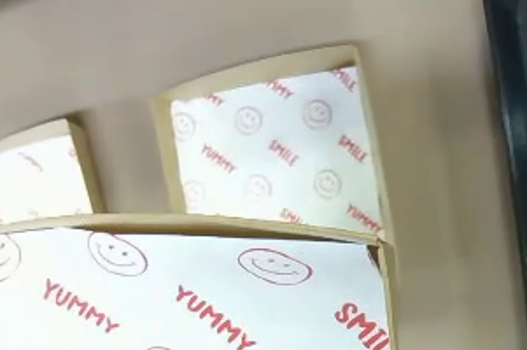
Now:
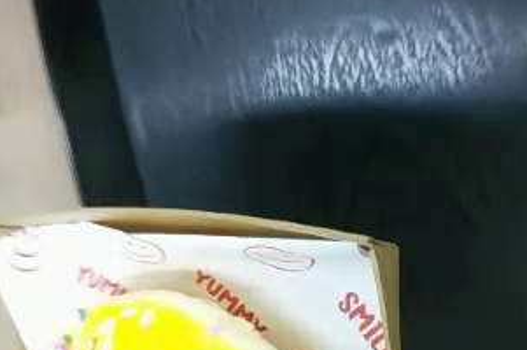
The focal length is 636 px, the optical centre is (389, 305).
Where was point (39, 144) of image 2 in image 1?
[455, 288]
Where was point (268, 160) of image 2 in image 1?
out of view
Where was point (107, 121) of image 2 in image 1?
out of view
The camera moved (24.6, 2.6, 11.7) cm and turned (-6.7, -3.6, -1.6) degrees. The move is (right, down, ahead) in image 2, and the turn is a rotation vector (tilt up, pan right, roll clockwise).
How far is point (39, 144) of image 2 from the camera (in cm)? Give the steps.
Match in image 1: (455, 288)
Lens distortion: too large to triangulate
Depth by eye ≈ 28.1 cm
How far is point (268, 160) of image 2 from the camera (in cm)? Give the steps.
Match in image 1: out of view, so can't triangulate
Depth by eye ≈ 25.6 cm
